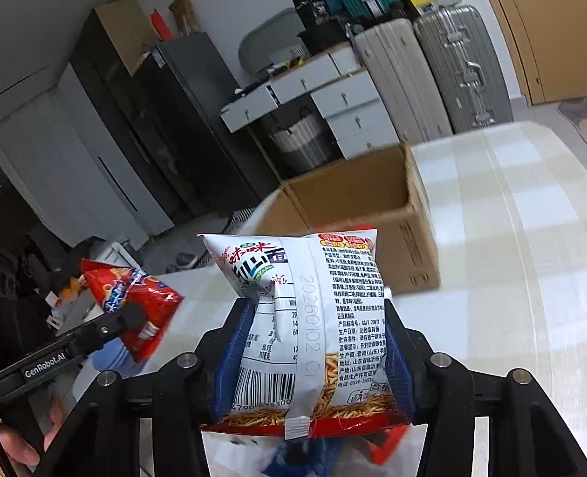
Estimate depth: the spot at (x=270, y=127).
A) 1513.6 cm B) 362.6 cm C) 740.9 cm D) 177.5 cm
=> D
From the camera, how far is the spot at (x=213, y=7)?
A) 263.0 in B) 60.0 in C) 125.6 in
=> B
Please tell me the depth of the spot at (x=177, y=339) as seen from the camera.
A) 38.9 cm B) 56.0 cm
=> A
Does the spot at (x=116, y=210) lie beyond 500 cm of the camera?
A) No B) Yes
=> A
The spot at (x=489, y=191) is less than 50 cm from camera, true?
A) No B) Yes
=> B
